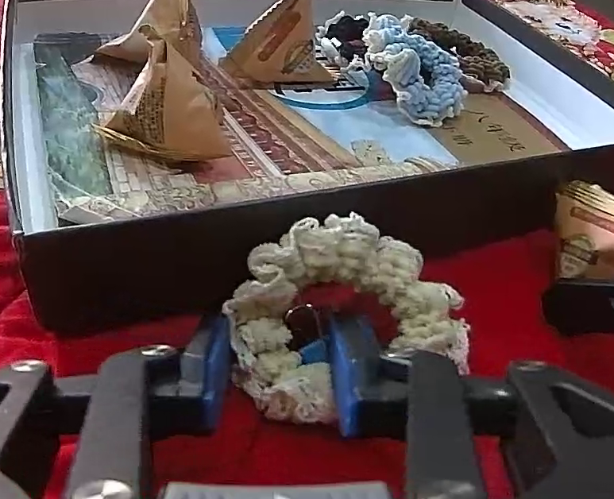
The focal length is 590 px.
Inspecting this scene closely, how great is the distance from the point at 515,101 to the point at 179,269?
25.1 cm

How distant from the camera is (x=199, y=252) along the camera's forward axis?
0.166 meters

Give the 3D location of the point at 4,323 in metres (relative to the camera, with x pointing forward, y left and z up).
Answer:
(0.165, 0.093, -0.025)

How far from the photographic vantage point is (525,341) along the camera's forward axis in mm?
200

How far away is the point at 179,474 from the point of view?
14.4cm

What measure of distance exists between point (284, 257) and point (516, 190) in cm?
10.8

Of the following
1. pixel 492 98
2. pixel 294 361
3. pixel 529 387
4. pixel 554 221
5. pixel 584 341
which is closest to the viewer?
pixel 529 387

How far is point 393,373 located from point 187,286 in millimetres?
85

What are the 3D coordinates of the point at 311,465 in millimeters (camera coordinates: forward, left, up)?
(153, -2, -59)

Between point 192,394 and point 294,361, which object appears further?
point 294,361

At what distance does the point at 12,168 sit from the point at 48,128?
71 mm

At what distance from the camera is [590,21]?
528 millimetres

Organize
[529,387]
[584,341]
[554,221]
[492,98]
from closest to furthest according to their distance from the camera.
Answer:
[529,387] < [584,341] < [554,221] < [492,98]

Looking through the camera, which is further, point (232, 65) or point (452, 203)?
point (232, 65)

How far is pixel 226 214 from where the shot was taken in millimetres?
161

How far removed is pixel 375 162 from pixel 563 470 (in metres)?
0.203

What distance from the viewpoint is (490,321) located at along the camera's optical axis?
20.5cm

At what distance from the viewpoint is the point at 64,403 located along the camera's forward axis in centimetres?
9.2

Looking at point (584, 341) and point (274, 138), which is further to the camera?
point (274, 138)

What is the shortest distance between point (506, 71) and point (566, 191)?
0.138 m

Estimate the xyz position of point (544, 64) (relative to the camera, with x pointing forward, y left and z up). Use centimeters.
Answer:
(35.1, -15.7, 11.7)

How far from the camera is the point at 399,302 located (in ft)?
0.533

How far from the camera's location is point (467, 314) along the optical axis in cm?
20.6
